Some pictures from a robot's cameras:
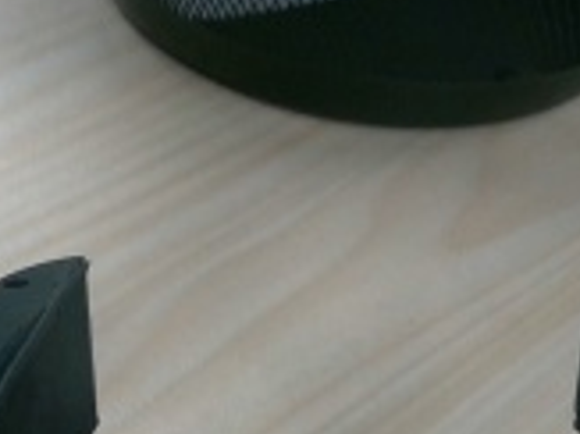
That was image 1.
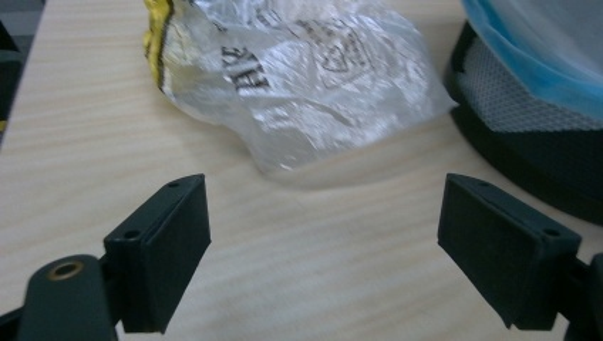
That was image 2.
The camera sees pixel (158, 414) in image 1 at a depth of 6 inches.
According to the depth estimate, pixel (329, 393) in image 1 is 6 inches from the camera.
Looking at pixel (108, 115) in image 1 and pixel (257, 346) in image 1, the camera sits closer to pixel (257, 346) in image 1.
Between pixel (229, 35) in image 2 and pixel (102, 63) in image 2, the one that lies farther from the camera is pixel (102, 63) in image 2.
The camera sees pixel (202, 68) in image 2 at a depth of 6 inches.
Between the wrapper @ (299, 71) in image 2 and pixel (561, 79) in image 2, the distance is 4 inches.
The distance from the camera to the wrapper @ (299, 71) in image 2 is 6 inches.
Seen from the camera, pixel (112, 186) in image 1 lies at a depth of 8 inches.
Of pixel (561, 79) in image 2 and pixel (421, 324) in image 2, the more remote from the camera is pixel (421, 324) in image 2.
